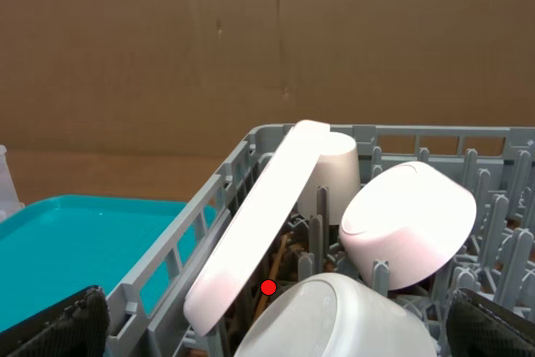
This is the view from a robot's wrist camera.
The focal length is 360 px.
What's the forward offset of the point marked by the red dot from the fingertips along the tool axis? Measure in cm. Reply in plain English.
In the gripper's forward direction, the gap from the tips to the point marked by the red dot measures 18.2 centimetres.
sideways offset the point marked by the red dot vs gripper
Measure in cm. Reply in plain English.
Relative to the jaws, the side-to-side position of the point marked by the red dot is 0.9 centimetres left.
